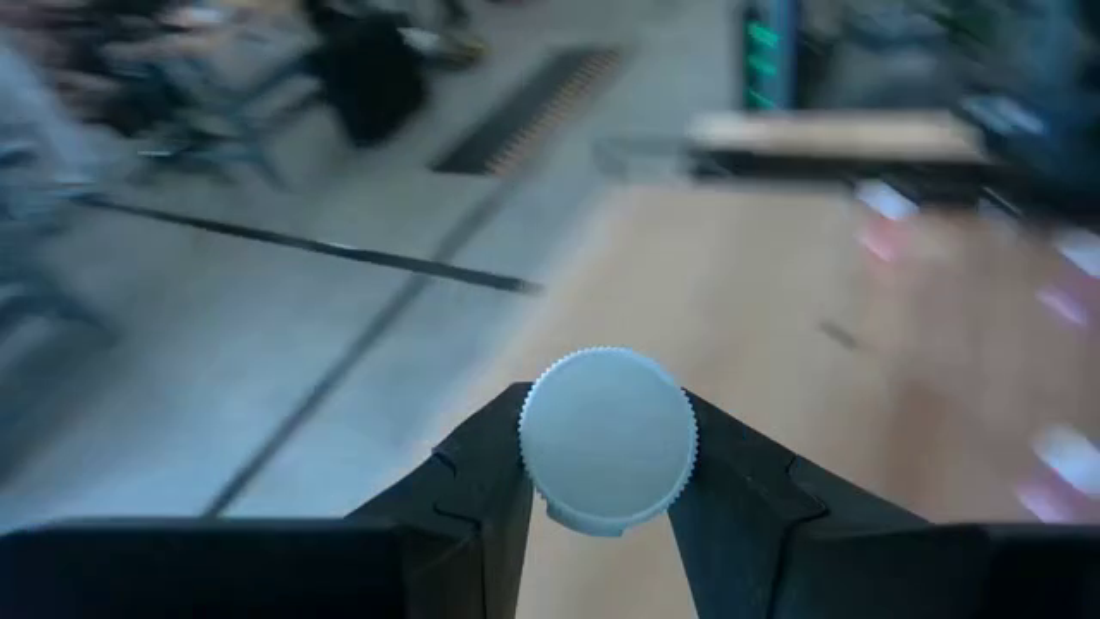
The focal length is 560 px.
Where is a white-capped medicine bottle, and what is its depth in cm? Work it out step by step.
Position in the image: (605, 429)
Edges: (567, 357), (651, 518)
Apparent span = √((651 − 567)² + (518 − 357)²) = 182 px
Real span ≈ 2.6 cm
Distance = focal length × real span ÷ apparent span = 560 × 2.6 ÷ 182 = 8.0 cm
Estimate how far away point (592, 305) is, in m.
0.376
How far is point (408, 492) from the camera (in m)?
0.063
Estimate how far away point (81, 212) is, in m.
3.486
